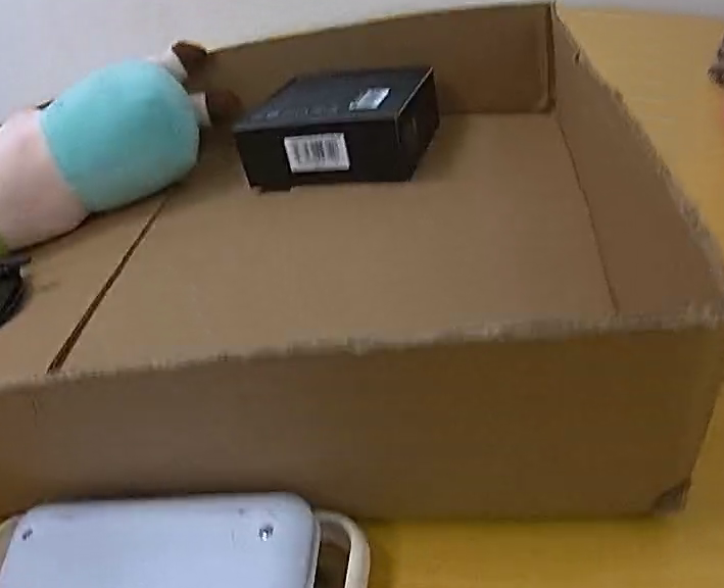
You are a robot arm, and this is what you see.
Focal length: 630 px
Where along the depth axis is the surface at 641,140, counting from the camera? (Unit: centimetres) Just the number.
18.8
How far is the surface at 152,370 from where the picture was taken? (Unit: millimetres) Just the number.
138
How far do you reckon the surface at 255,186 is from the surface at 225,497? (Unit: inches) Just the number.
9.9
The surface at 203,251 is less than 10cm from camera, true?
No.
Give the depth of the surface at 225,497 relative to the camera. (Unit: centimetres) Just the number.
17.1
